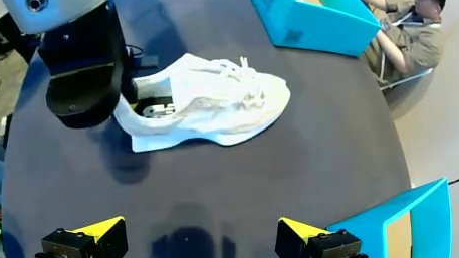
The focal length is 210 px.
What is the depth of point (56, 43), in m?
0.130
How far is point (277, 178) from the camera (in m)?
0.341
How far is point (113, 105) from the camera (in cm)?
16.8
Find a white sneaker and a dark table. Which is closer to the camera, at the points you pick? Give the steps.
White sneaker: pixel (213, 108), depth ≈ 27.7 cm
Dark table: pixel (269, 189), depth ≈ 33.4 cm
Compare the depths: 27.7 < 33.4
Closer to the camera: white sneaker
